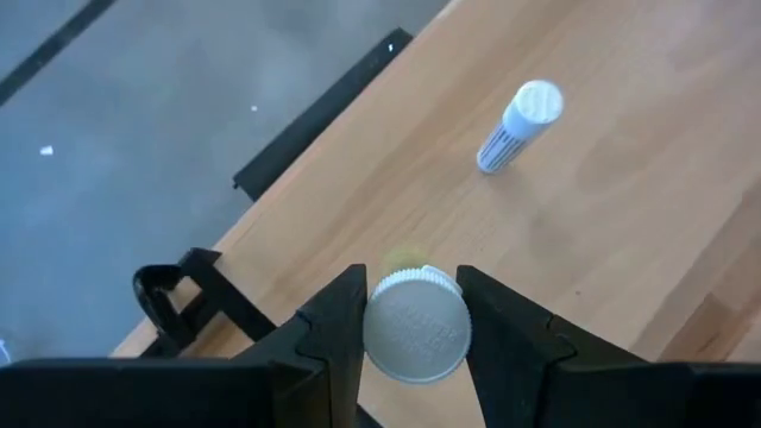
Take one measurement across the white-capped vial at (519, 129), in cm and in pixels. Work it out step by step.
Real size: about 1.6 cm
Edge pixels: (503, 113), (530, 140)
Size in pixels = sqrt((530 - 503)^2 + (140 - 113)^2) = 38 px
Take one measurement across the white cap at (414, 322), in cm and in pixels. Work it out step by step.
Real size: about 2.6 cm
Edge pixels: (405, 270), (426, 382)
Size in pixels = sqrt((426 - 405)^2 + (382 - 270)^2) = 114 px
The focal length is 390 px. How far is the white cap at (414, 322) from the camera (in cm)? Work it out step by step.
Distance from the camera = focal length * real size / size in pixels = 390 * 2.6 / 114 = 8.9 cm
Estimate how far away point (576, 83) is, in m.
0.222
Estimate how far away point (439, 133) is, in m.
0.221
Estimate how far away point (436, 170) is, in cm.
21.7
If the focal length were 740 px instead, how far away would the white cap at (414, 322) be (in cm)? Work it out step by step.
Distance from the camera = focal length * real size / size in pixels = 740 * 2.6 / 114 = 16.9 cm
